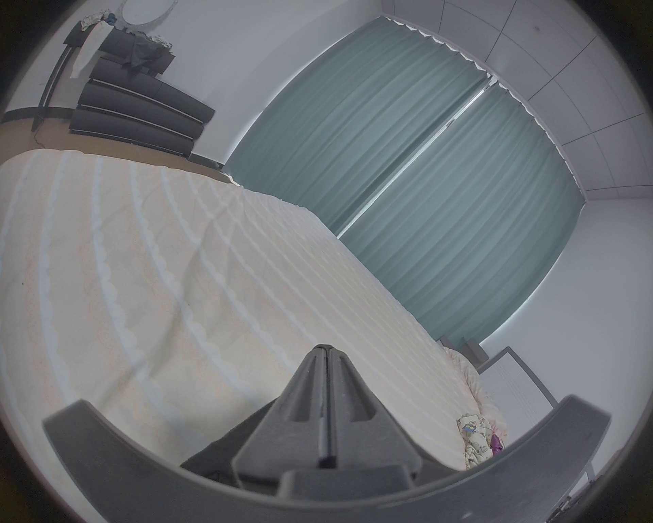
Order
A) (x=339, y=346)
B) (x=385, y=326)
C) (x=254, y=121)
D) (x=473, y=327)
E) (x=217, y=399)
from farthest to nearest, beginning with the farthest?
1. (x=254, y=121)
2. (x=473, y=327)
3. (x=385, y=326)
4. (x=339, y=346)
5. (x=217, y=399)

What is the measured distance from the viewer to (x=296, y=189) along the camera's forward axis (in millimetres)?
1577

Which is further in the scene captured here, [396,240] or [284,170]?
[284,170]

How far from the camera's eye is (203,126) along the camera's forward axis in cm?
121.2

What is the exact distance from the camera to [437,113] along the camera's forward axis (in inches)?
43.43

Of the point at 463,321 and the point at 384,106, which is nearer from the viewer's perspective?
the point at 384,106

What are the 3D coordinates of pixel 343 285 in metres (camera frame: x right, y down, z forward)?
(0.065, 0.087, 0.628)

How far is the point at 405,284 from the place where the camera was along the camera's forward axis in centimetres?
145.3

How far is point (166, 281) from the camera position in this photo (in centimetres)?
17.7

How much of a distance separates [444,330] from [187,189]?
2032mm

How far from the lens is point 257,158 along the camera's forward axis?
5.294 feet

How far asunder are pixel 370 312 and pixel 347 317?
0.620 feet

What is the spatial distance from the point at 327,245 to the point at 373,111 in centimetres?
137.9

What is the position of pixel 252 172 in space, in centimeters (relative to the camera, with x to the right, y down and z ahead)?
(-76.2, -93.4, 166.1)

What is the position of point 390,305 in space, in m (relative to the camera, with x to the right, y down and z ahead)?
(0.350, 0.239, 0.905)

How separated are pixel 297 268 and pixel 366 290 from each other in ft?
1.38

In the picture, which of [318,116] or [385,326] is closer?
[385,326]

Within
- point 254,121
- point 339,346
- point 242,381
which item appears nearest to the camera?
point 242,381

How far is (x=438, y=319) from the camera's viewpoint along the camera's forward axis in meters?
1.44

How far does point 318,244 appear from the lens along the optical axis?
77.5cm

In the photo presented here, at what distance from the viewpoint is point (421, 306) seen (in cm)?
145.2

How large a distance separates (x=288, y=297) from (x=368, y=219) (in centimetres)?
125.8

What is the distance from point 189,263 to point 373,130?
5.563 ft
